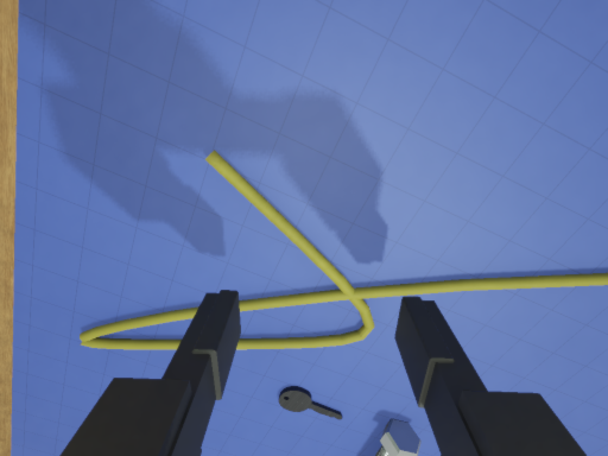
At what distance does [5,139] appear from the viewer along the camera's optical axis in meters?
1.077

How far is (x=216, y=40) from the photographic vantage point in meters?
0.131

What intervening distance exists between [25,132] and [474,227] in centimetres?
23.4

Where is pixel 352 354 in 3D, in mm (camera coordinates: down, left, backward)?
(87, -33, -210)

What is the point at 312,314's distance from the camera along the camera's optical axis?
19.5 cm

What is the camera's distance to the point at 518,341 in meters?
0.198

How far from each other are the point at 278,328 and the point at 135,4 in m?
0.183

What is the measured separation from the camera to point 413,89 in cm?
13.6

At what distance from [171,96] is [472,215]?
160 millimetres

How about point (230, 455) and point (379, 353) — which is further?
point (230, 455)

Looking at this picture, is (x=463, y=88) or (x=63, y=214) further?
(x=63, y=214)

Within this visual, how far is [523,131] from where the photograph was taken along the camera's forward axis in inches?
5.58

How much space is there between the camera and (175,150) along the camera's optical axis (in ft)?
0.500

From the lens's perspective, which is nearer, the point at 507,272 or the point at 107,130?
the point at 107,130

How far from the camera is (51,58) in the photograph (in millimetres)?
137

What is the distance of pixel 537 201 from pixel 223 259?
17.1 cm

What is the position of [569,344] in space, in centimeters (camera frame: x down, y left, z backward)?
(7.5, -17.1, -19.8)

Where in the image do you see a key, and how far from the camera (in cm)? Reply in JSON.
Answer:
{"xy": [304, 401], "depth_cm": 22.8}
